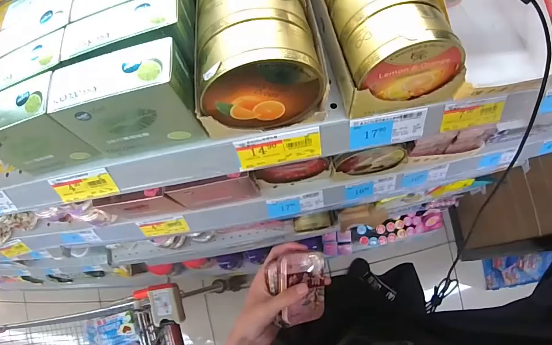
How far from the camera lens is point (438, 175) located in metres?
0.53

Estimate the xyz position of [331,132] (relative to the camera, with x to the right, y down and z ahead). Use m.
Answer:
(0.052, -0.037, 0.334)

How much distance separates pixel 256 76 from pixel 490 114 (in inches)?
10.38

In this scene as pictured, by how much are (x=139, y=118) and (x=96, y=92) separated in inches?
1.80

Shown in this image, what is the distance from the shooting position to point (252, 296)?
450 millimetres

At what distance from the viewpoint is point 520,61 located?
31.5 cm

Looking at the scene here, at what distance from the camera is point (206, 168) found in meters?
0.36

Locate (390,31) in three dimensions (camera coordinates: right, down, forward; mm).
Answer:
(81, -102, 235)

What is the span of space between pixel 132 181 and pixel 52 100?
142 millimetres

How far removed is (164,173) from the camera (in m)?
0.36

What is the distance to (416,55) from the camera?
240 millimetres

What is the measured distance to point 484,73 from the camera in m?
0.31

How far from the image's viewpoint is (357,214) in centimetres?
98.3

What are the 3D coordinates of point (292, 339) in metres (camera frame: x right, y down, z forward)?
(0.021, 0.281, 0.555)

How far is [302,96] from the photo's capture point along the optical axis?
288mm
